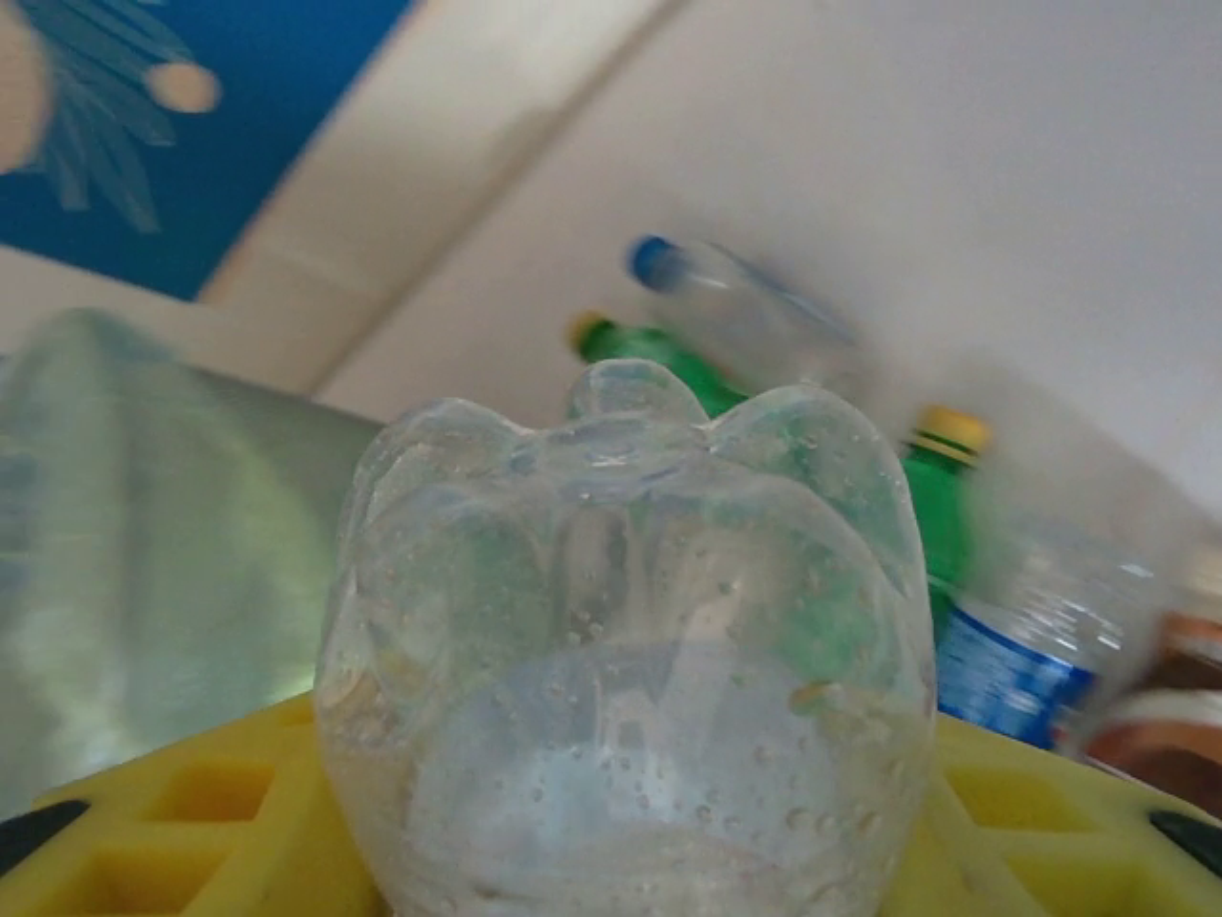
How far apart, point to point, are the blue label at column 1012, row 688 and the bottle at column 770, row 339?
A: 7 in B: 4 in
A
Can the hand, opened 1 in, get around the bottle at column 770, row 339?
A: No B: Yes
A
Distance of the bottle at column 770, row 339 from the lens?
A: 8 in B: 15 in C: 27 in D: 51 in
B
